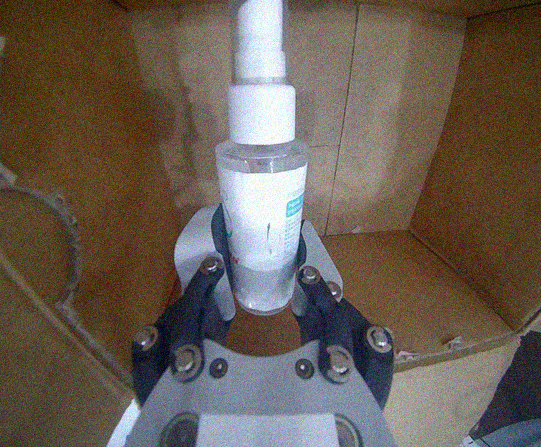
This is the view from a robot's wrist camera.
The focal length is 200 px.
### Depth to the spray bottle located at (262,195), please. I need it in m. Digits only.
0.078

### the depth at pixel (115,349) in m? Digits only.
0.107

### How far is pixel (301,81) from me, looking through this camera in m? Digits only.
0.171

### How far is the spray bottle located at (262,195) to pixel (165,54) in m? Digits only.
0.163

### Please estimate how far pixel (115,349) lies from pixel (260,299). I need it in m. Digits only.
0.085

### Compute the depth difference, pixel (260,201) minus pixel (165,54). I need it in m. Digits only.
-0.072

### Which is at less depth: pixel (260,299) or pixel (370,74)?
pixel (260,299)

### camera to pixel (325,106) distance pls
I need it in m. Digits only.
0.183

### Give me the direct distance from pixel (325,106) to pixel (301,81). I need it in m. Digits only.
0.032

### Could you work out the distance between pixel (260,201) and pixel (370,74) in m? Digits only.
0.183

